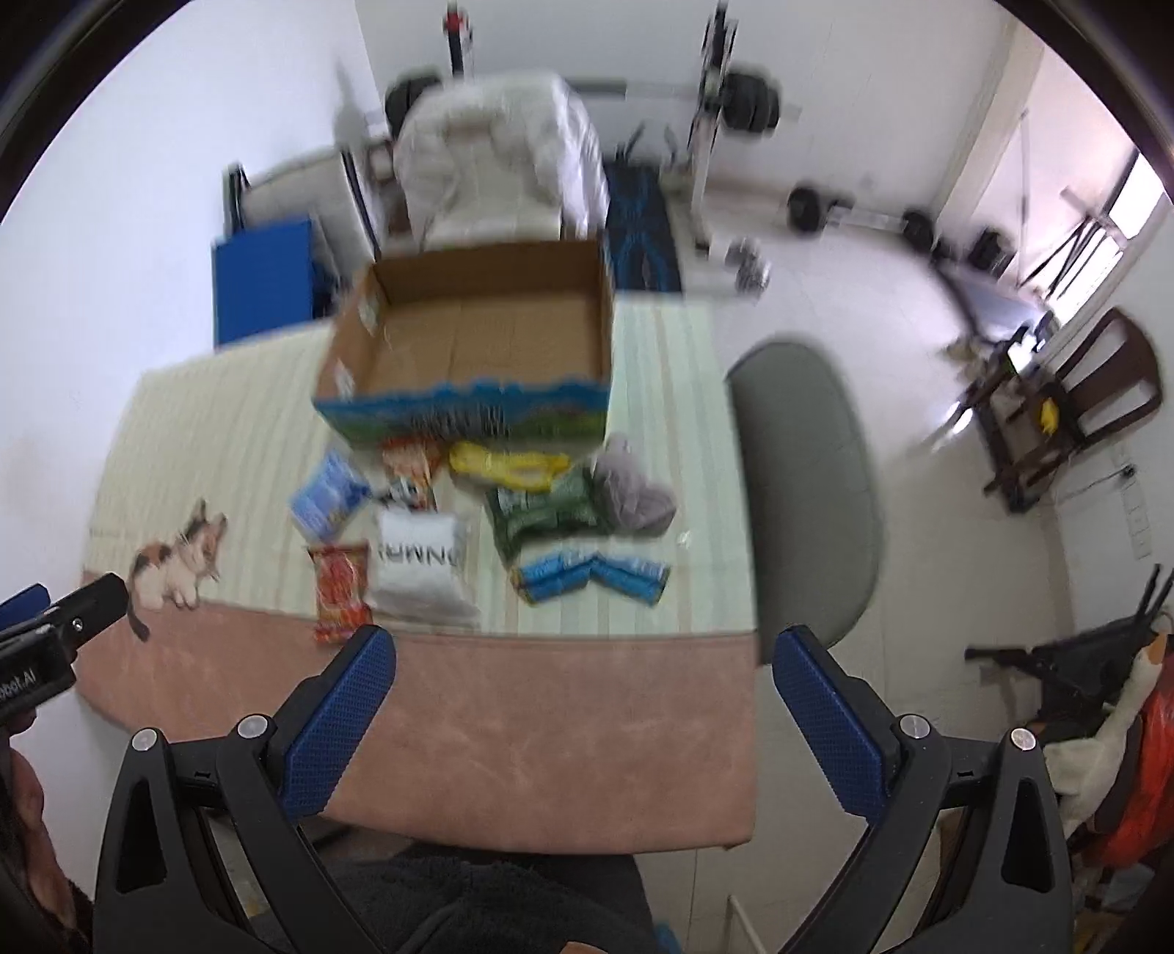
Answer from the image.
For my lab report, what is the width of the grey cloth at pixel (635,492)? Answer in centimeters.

about 7.3 cm

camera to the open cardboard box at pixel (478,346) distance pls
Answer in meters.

about 0.626 m

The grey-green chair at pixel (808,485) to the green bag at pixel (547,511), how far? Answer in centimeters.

about 33.9 cm

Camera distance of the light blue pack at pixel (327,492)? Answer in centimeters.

about 52.1 cm

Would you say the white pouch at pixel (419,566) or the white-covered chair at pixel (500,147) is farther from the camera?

the white-covered chair

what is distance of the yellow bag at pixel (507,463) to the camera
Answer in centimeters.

about 53.7 cm

